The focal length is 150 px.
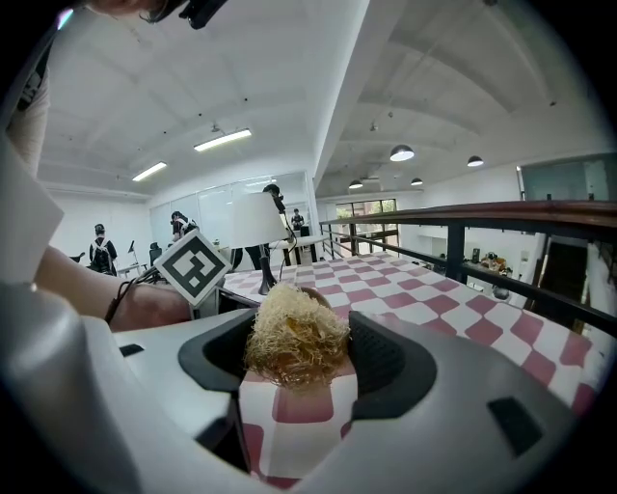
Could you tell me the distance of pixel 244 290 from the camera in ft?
1.887

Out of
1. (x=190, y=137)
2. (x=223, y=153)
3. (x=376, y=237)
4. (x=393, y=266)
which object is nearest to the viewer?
(x=393, y=266)

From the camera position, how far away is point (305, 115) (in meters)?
2.690

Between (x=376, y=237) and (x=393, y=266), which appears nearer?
(x=393, y=266)

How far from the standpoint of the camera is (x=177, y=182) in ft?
11.122

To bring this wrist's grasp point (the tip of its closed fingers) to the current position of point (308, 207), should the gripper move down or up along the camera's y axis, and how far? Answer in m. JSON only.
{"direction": "up", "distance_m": 0.988}

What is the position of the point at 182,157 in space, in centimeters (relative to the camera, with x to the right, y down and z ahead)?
(-345.0, -239.6, 305.0)

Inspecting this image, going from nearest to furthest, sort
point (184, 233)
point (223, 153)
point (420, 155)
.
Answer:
point (184, 233)
point (223, 153)
point (420, 155)

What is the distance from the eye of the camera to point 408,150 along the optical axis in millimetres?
2193

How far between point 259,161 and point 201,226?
7.882 feet

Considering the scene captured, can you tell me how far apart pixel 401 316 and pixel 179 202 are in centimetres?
527.4

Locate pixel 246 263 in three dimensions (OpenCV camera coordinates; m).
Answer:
(-1.592, 0.571, 3.775)

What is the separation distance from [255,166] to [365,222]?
11.269 ft

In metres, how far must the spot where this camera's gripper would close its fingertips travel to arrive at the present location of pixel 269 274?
0.460

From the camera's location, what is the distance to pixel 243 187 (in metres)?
3.596

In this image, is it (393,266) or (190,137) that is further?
(190,137)

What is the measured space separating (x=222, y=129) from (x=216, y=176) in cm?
126.2

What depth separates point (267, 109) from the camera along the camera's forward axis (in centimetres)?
237.7

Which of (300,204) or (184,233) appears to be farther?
(300,204)

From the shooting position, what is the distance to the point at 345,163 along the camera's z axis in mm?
5495

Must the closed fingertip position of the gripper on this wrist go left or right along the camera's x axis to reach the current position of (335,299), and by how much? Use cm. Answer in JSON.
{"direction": "right", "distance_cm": 9.8}

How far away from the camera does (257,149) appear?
3.399 metres

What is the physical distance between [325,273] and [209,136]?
4.163 metres

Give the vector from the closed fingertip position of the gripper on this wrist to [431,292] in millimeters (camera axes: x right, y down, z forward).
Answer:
(374, 93, 230)

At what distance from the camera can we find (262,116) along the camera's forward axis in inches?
100.11

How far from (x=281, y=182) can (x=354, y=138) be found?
2.585 metres

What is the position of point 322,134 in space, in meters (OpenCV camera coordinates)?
(0.265, -1.660, 1.941)
